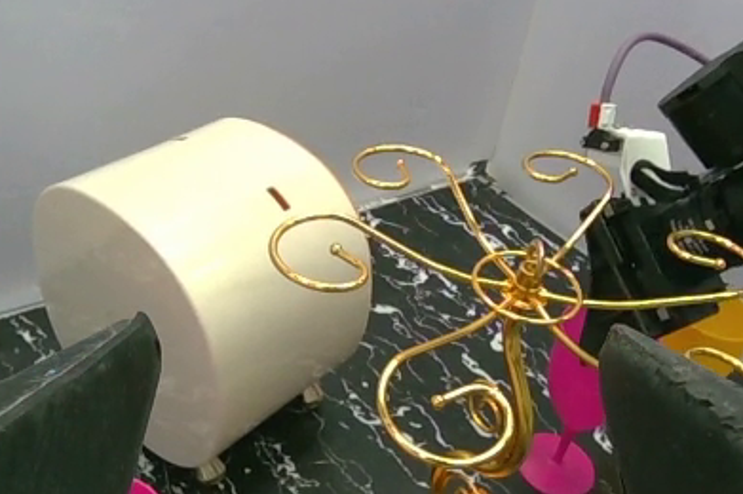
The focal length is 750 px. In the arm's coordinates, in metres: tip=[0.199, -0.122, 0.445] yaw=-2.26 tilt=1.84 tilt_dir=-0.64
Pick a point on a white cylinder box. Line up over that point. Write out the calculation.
White cylinder box: pixel (162, 232)
Spot straight below the gripper: below the picture
Error right in the picture ≈ -0.115 m
Error up in the picture ≈ 0.298 m
Picture right, in the arm's axes = (cos(yaw), sin(yaw)) = (cos(-2.26), sin(-2.26)) = (-0.636, -0.772)
Picture up, in the arm's axes = (-sin(yaw), cos(yaw)) = (0.772, -0.636)
Move = error right · picture right + error up · picture up = -0.115 · (-0.636, -0.772) + 0.298 · (0.772, -0.636) = (0.303, -0.101) m
New position = tip + move = (0.199, -0.122) + (0.303, -0.101) = (0.502, -0.223) m
Distance to move = √(0.303² + (-0.101)²) = 0.319 m
Lined up before moving (within 0.02 m)? 0.319 ≥ 0.02, so no
